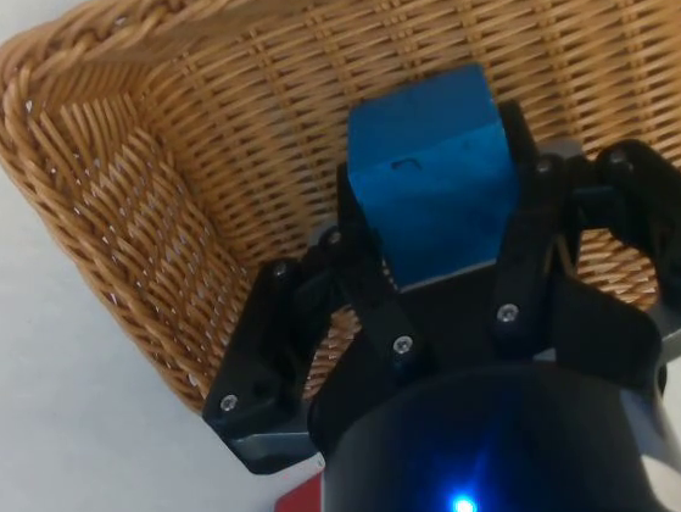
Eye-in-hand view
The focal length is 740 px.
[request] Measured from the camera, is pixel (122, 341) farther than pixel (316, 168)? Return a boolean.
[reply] true
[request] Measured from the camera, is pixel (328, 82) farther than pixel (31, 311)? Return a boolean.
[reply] false
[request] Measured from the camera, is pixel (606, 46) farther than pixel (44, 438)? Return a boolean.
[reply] false
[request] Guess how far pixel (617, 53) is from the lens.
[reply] 26.1 centimeters
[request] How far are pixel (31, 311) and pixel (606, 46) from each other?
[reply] 29.1 centimeters
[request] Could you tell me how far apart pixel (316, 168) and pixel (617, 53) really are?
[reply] 11.7 centimeters
